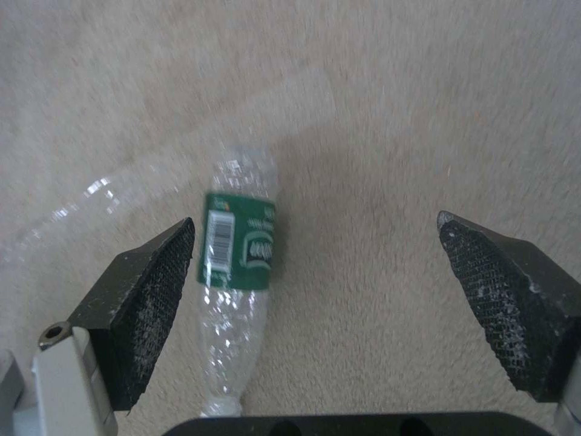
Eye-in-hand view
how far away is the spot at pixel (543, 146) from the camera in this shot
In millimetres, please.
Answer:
About 197 millimetres
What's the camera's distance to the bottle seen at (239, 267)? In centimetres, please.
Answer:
About 21 centimetres
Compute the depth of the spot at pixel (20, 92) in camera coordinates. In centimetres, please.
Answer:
About 45 centimetres
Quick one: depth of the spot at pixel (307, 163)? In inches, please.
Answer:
About 10 inches
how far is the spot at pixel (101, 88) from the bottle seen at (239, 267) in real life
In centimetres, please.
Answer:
About 30 centimetres
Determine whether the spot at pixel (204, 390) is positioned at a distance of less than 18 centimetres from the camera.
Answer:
Nope
